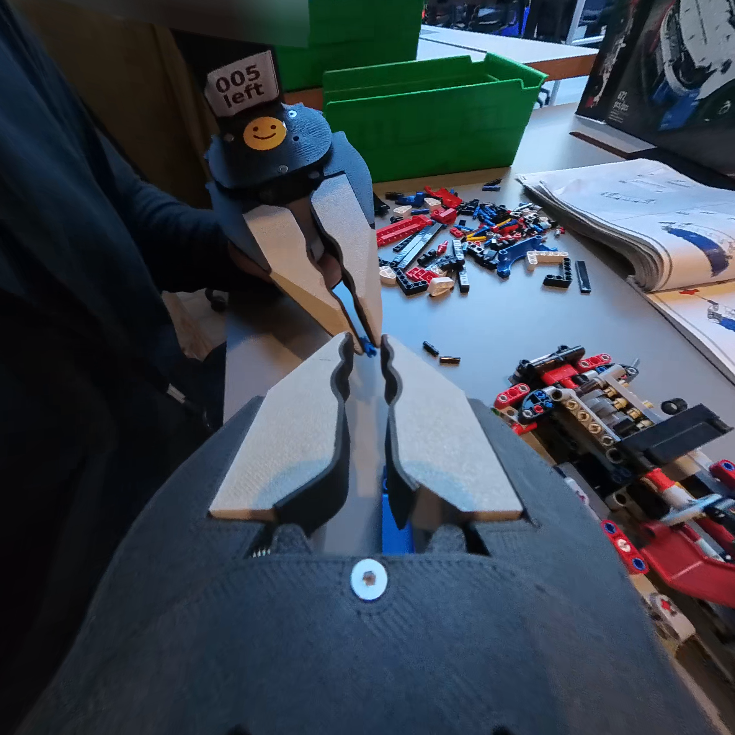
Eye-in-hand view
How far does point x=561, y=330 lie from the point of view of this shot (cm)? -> About 26.0 centimetres from the camera.
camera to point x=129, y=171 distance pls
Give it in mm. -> Roughly 301 millimetres from the viewpoint.
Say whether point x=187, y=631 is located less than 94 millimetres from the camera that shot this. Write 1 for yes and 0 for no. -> 1
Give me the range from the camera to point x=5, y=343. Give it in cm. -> I'd estimate 13.4 centimetres.
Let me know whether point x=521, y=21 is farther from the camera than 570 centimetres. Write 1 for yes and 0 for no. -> 0
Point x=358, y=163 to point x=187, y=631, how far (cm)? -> I get 20.8 centimetres.
